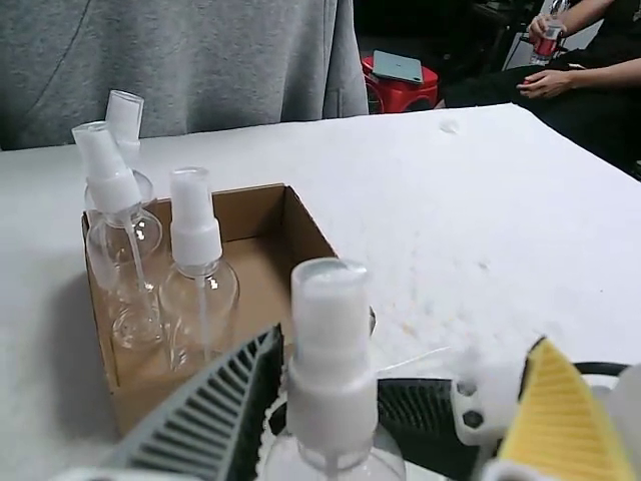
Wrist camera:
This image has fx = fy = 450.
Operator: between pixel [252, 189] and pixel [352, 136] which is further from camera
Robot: pixel [352, 136]
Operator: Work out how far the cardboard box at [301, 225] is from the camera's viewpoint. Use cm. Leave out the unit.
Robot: 42
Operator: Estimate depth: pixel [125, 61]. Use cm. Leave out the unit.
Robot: 50
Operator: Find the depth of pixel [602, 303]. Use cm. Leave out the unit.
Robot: 46
